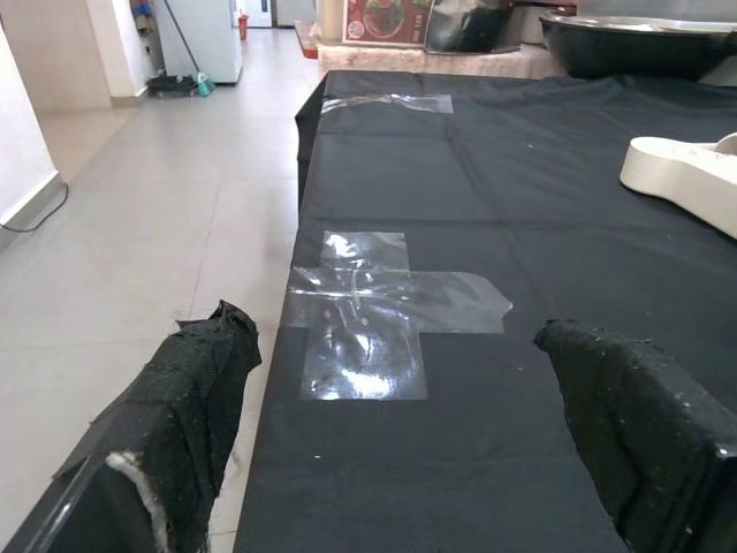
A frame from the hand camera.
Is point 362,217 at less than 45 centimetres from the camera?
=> Yep
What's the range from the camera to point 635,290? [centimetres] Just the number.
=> 27.2
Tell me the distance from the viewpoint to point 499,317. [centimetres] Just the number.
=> 24.7
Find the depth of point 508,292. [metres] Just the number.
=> 0.267
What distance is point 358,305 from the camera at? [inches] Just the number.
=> 9.8
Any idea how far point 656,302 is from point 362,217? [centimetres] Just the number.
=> 19.0
